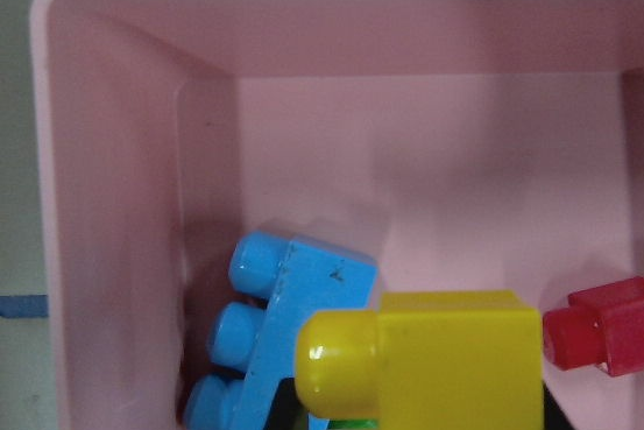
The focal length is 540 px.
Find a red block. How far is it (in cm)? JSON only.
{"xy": [624, 326], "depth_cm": 22.4}
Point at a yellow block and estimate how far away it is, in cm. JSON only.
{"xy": [444, 366], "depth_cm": 13.4}
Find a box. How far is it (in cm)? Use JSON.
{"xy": [526, 128], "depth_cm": 24.7}
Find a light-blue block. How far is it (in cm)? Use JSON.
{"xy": [304, 274], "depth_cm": 20.9}
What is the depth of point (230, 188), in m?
0.24
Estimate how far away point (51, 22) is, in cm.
14.0
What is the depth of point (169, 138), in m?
0.23
